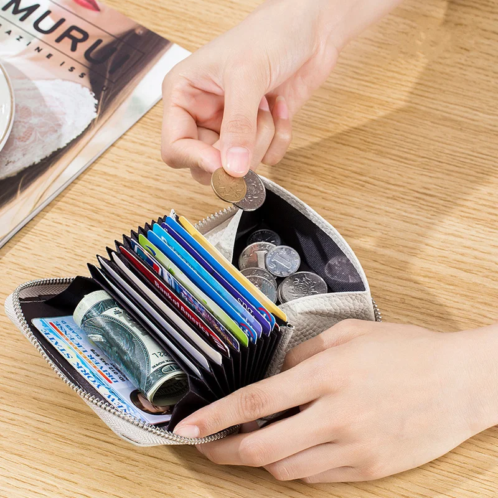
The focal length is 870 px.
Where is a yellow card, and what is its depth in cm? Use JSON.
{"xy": [233, 269], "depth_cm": 44.4}
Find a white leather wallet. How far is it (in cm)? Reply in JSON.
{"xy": [229, 243], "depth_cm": 49.8}
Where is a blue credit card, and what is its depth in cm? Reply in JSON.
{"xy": [216, 270], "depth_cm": 44.2}
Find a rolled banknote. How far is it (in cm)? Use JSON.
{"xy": [131, 348], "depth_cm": 45.3}
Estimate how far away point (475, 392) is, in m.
0.48
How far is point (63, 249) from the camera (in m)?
0.55
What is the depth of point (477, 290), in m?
0.55
